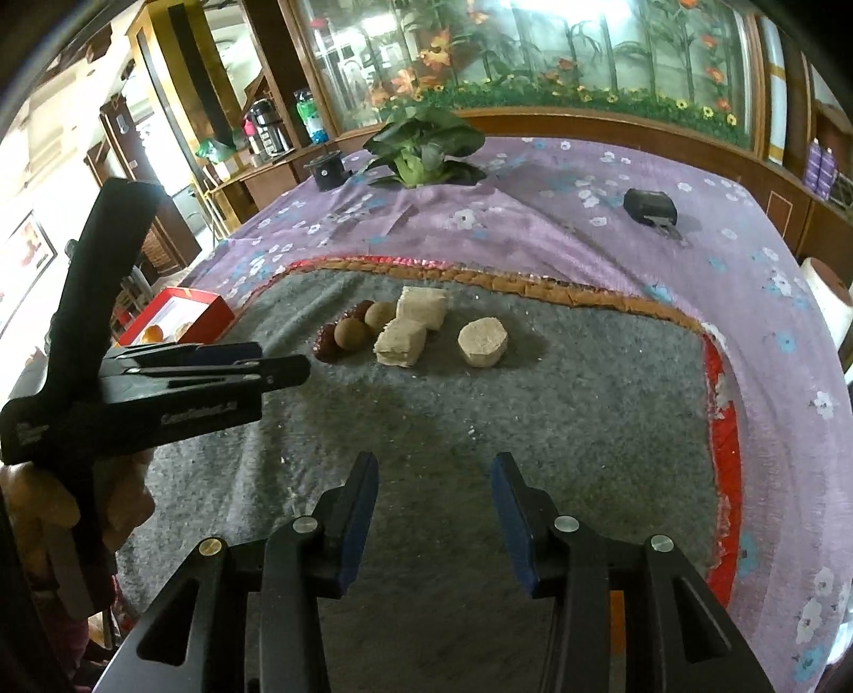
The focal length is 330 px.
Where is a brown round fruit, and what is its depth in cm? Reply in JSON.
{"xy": [380, 314], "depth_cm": 20.3}
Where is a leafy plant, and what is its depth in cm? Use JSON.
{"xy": [416, 140], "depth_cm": 32.8}
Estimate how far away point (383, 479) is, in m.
0.16
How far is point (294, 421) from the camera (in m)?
0.19
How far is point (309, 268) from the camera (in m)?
0.29
